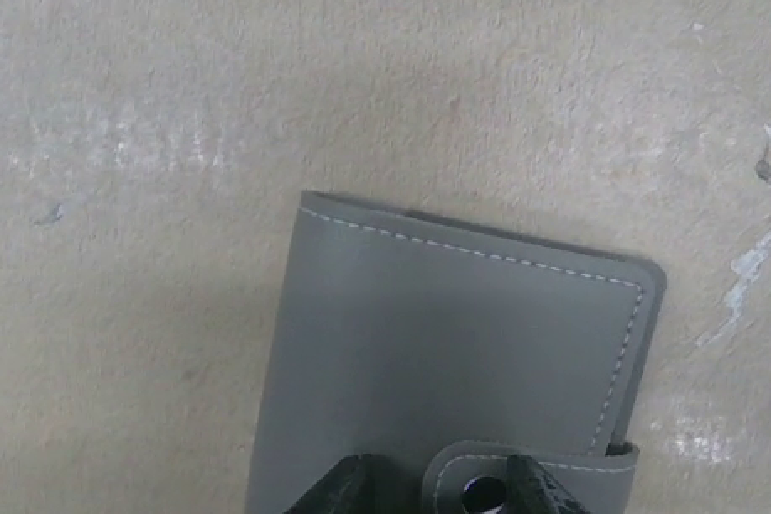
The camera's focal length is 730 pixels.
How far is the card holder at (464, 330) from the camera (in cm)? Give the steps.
Real size ≈ 8.5 cm
Opposite edges: (259, 423), (628, 490)
Size in pixels = √((628 - 259)² + (490 - 423)²) = 375 px
Distance from the camera = focal length · real size / size in pixels = 730 · 8.5 / 375 = 16.5 cm
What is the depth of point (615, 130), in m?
0.153
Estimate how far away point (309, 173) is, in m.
0.154
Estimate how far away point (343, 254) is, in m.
0.153
